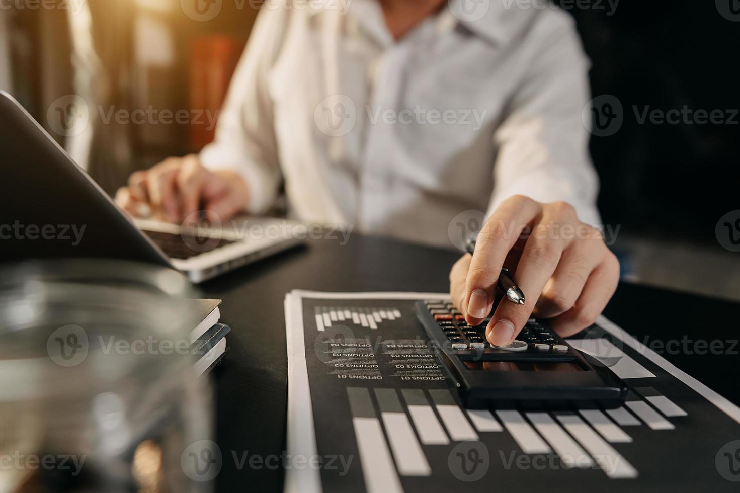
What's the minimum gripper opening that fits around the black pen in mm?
11 mm.
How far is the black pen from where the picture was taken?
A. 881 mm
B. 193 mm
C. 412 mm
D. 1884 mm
C. 412 mm
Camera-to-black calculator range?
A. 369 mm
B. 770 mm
A. 369 mm
